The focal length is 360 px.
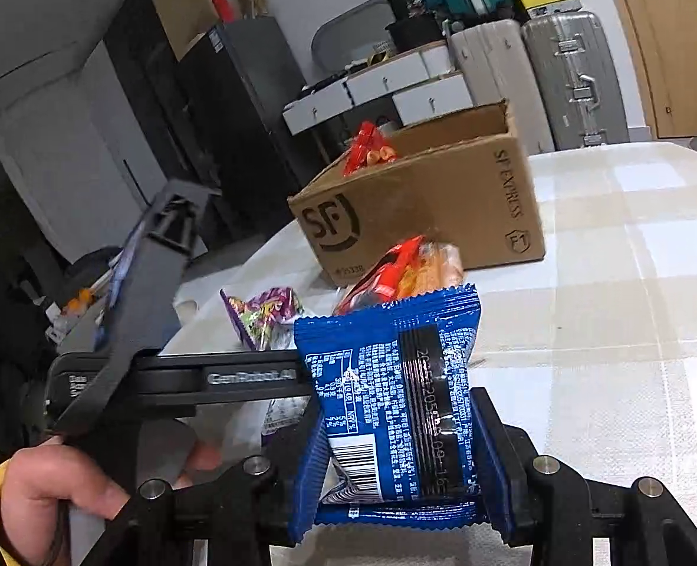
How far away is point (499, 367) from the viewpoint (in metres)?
0.20

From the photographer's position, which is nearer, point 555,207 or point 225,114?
point 555,207

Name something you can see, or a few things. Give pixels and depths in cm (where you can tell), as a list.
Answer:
- table (678, 372): 13.0 cm
- blue snack packet (391, 401): 10.0 cm
- wooden door (694, 18)

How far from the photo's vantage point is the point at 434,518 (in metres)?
0.09

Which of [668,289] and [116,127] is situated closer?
[668,289]

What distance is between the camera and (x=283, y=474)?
0.245 ft

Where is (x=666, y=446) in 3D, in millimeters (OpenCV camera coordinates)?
(145, 75, 106)

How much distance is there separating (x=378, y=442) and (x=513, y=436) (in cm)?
3.9

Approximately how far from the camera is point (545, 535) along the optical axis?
0.05m

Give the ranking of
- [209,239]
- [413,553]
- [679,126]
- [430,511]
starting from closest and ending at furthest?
[430,511] → [413,553] → [679,126] → [209,239]

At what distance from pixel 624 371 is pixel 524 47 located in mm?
1639

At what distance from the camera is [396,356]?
0.10 m

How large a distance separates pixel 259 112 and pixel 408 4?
1099 mm

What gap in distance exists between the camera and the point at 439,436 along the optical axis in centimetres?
9.3

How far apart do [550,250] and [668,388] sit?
16.5 cm

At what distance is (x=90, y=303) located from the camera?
4.106 feet

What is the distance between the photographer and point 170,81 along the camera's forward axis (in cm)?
225.1

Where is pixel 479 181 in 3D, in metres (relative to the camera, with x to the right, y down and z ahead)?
(0.095, -0.077, 0.251)
